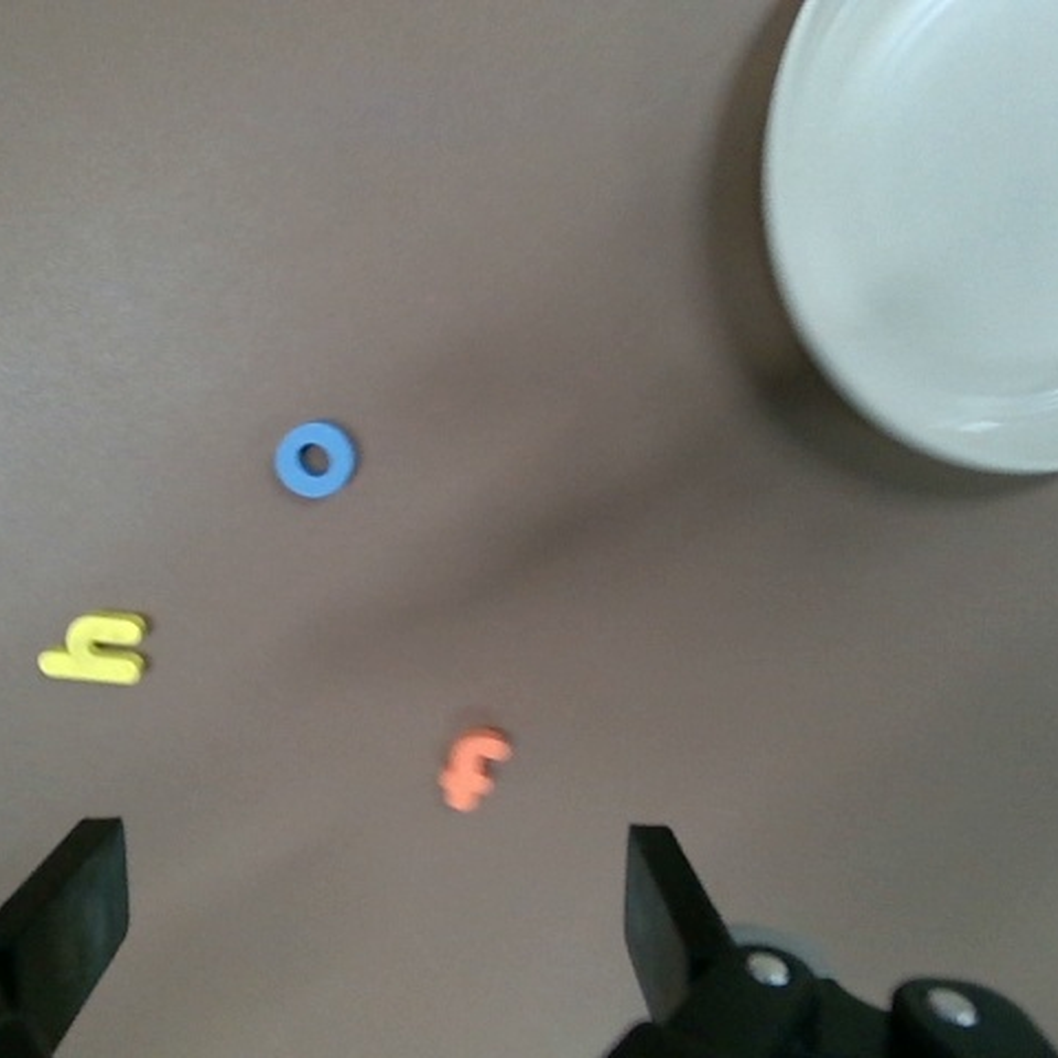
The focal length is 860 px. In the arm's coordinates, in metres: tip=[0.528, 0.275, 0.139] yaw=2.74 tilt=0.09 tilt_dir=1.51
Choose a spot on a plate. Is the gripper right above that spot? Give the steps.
Plate: pixel (951, 155)
Spot straight below the gripper: (393, 621)
Offset right in the image: about 0.183 m
Offset up in the image: about 0.154 m
Image right, in the arm's axes = (cos(yaw), sin(yaw)) = (cos(2.74), sin(2.74)) = (-0.920, 0.391)
Image up, in the arm's axes = (-sin(yaw), cos(yaw)) = (-0.391, -0.920)
Move = offset right * image right + offset up * image up = 0.183 * (-0.920, 0.391) + 0.154 * (-0.391, -0.920) = (-0.229, -0.070) m
Target = tip + move = (0.528, 0.275) + (-0.229, -0.070) = (0.299, 0.205) m
Distance to move = sqrt((-0.229)^2 + (-0.070)^2) = 0.239 m
Lined up (within 0.02 m)? 0.239 >= 0.02, so no
